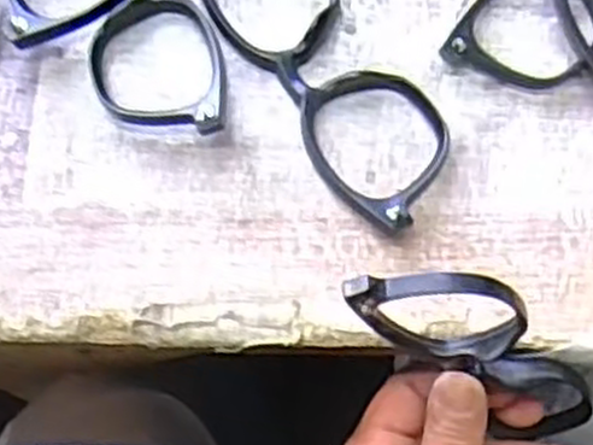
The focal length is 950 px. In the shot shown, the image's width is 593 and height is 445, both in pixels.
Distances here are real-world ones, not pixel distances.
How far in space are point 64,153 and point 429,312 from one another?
0.476ft

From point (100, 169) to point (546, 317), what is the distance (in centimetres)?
16.8

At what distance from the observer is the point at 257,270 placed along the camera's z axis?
33.6 cm

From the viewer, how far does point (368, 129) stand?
35.2 cm

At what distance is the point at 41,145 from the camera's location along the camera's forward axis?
358mm

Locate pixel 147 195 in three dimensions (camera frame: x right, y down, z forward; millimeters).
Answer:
(-53, -9, 347)

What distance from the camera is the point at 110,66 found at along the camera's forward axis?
0.364m

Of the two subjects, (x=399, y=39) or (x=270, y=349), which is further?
(x=399, y=39)

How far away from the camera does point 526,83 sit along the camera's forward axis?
35.5 cm

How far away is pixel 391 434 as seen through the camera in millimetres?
347

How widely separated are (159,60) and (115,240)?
0.072 meters

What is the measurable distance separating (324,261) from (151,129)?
8.2 centimetres

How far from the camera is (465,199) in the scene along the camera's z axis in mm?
340

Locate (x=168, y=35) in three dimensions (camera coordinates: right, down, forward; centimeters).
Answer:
(-4.8, -7.1, 37.0)

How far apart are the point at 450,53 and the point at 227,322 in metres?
0.127

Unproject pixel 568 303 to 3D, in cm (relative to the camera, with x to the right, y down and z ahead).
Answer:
(9.4, 2.8, 32.4)

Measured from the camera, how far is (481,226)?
337mm

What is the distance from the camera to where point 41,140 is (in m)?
0.358

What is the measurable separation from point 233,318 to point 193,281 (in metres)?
0.020
